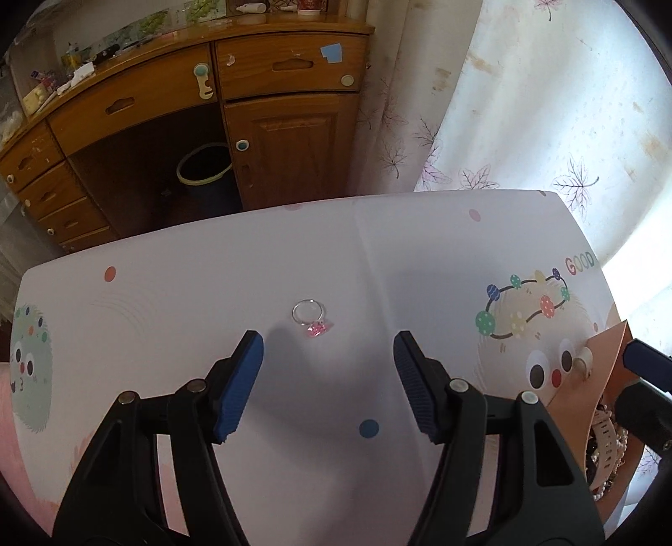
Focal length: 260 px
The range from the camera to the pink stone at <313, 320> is 140 mm.
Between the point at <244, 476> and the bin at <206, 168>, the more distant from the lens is the bin at <206, 168>.
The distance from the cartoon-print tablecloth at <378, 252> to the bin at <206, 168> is 899 mm.
